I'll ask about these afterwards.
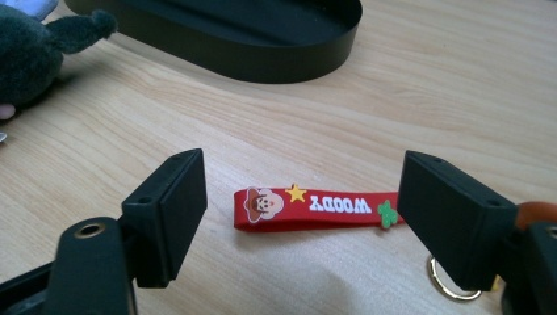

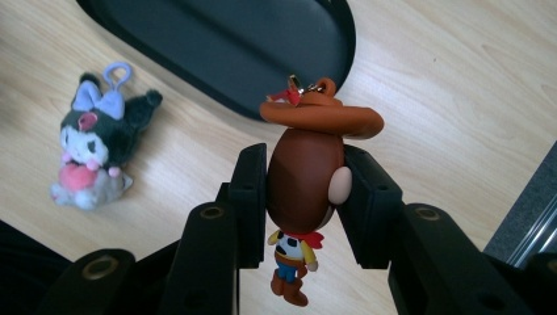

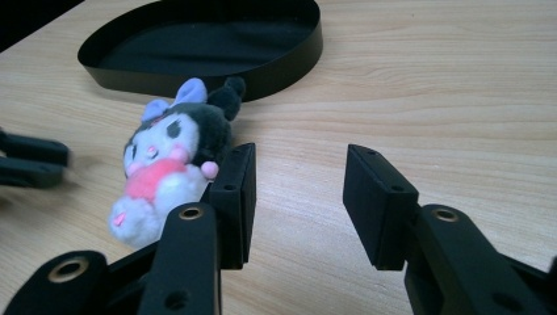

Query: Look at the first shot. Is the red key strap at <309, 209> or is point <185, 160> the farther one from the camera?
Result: The red key strap at <309, 209>
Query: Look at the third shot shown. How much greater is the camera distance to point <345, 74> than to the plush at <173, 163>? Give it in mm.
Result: 95 mm
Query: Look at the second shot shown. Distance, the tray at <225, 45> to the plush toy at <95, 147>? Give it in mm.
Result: 157 mm
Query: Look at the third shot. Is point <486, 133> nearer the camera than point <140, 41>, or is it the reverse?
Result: Point <486, 133>
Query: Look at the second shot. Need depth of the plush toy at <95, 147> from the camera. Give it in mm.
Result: 250 mm
